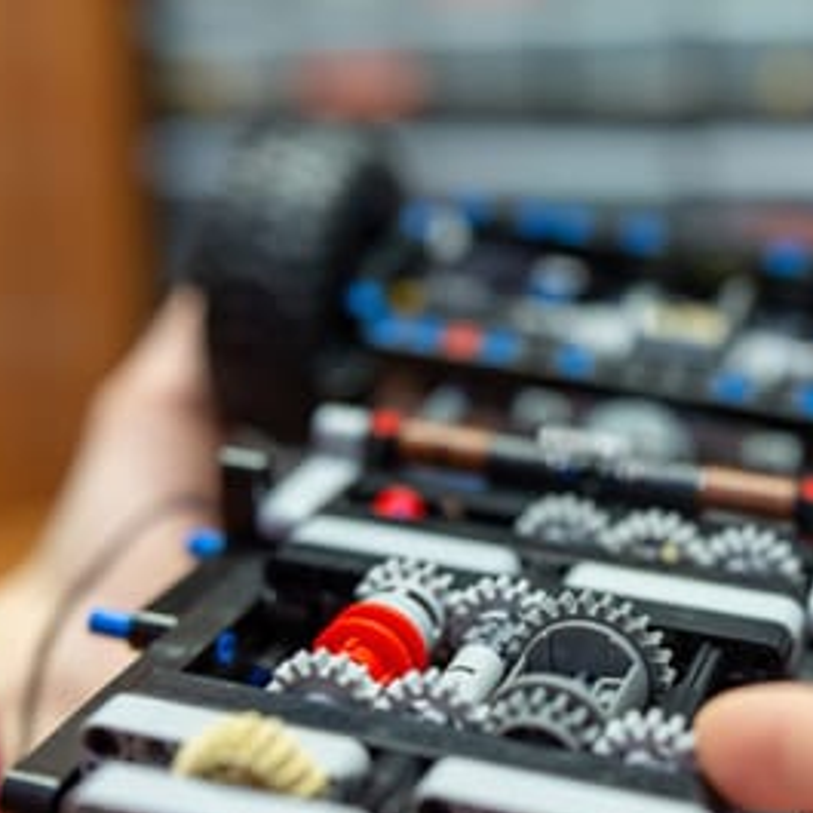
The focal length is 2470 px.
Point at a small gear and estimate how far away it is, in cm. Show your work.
Position in the image: (250, 756)
Edges: (182, 747), (326, 777)
Size in the image = √((326 − 182)² + (777 − 747)²) = 147 px
Actual size ≈ 2.1 cm
Depth = focal length × actual size / size in the image = 2470 × 2.1 / 147 = 35.3 cm
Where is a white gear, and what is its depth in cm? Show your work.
Position in the image: (608, 618)
Edges: (529, 608), (670, 655)
Size in the image = √((670 − 529)² + (655 − 608)²) = 149 px
Actual size ≈ 2.4 cm
Depth = focal length × actual size / size in the image = 2470 × 2.4 / 149 = 39.8 cm
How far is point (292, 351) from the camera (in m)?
0.519
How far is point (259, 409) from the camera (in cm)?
52.9
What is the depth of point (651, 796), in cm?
35.3
